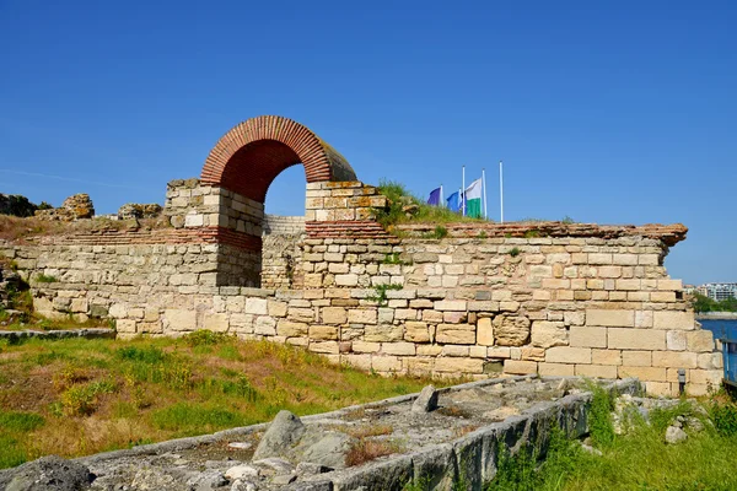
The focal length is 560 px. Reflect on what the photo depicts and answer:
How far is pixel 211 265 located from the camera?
11.5 metres

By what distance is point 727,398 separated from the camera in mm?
8125

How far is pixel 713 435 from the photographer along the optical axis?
232 inches

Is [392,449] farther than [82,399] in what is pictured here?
No

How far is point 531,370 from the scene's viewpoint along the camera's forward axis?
9.46 m

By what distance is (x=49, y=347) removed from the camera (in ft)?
29.5

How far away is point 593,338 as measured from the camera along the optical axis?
924cm

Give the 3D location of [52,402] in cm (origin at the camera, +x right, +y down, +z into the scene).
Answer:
(-379, 187, 673)

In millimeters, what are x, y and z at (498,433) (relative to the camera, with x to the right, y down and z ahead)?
(1068, 1554, 4637)

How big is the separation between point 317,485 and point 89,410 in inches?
181

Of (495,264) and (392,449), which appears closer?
(392,449)

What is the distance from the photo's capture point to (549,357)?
9414 millimetres

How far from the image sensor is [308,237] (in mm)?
10906

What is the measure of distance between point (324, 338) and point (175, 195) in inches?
184

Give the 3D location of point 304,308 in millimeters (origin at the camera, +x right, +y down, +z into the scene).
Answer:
(-1230, 1207, 10727)

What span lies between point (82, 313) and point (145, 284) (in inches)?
69.3

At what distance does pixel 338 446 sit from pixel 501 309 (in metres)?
6.11

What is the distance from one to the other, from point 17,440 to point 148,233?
22.7 ft

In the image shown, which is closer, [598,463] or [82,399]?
[598,463]

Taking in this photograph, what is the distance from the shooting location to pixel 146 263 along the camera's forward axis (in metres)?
12.0

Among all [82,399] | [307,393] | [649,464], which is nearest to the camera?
[649,464]

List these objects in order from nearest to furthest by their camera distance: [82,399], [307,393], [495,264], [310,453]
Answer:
[310,453]
[82,399]
[307,393]
[495,264]

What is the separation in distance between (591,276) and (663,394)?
6.92ft
